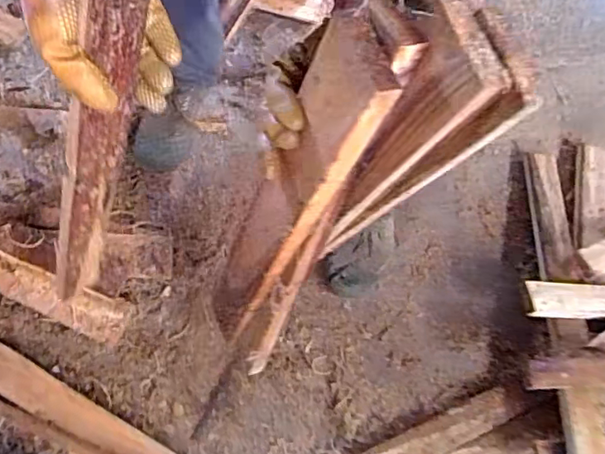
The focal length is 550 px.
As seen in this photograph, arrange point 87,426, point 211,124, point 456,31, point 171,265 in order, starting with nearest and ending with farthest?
point 456,31 → point 87,426 → point 171,265 → point 211,124

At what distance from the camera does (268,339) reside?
0.613 m

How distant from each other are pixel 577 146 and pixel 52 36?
35.58 inches

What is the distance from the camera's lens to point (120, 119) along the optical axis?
0.456m

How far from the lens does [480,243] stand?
921 millimetres

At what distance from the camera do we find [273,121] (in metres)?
0.397

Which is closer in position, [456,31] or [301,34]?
[456,31]

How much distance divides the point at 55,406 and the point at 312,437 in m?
0.360

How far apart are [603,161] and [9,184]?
3.243 feet

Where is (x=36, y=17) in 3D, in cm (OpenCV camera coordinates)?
(-18.0, -14.1, 34.7)

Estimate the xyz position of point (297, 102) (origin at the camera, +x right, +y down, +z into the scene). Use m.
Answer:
(-0.005, -0.089, 0.384)

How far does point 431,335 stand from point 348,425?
0.185 meters

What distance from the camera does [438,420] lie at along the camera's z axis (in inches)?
31.95

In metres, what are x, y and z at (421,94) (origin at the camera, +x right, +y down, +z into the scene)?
(0.069, -0.079, 0.328)

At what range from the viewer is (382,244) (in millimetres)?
853

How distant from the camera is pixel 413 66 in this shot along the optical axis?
32.7cm

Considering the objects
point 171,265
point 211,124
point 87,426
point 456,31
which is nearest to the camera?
point 456,31

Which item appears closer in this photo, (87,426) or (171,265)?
(87,426)

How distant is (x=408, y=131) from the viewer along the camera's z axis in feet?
1.137

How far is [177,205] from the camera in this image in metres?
0.884

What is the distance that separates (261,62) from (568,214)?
0.578 metres

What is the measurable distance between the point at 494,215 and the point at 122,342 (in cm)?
62.7

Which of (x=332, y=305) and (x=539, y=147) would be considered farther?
(x=539, y=147)
